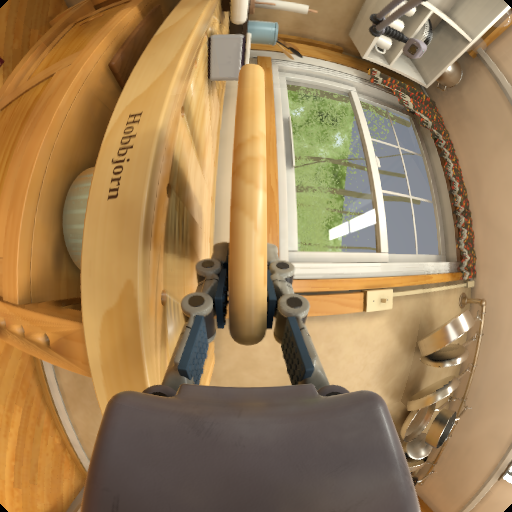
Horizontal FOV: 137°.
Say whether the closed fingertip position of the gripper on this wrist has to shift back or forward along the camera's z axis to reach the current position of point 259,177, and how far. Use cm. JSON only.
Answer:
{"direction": "back", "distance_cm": 4.2}

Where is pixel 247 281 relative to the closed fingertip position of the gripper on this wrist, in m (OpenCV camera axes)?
(0.004, 0.002, -0.048)

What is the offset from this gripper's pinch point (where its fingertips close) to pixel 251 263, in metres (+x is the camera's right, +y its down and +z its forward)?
(0.005, -0.006, -0.047)

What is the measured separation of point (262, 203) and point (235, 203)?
0.01 m

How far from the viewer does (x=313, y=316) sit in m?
0.65

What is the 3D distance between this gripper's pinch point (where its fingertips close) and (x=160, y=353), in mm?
114

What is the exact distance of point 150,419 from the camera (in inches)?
1.36

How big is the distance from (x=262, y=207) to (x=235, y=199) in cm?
1.3

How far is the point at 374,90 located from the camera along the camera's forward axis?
78.5cm

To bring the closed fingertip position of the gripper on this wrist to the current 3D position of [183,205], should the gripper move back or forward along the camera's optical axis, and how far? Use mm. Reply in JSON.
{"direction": "forward", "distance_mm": 116}

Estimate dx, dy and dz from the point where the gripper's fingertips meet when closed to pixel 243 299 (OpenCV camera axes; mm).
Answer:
(2, 10, -48)

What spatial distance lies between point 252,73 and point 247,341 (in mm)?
157

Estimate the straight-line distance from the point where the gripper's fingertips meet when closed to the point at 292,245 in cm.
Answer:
57.5

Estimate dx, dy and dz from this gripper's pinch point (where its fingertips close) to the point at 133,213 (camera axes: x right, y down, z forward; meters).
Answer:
(-0.085, -0.041, 0.002)

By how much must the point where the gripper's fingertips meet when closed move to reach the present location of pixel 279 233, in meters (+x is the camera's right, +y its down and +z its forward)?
(0.080, -0.079, 0.518)

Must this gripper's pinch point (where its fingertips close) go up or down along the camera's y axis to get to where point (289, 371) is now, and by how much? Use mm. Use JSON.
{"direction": "down", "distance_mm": 41}

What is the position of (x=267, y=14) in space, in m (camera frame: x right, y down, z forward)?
(0.059, -1.238, 0.590)

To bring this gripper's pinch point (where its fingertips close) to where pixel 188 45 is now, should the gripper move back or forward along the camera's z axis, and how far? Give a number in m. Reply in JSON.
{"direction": "forward", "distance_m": 0.023}

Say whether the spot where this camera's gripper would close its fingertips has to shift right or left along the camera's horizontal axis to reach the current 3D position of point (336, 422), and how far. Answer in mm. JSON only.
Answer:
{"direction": "right", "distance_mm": 26}

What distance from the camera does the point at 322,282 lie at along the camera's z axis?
0.64 metres
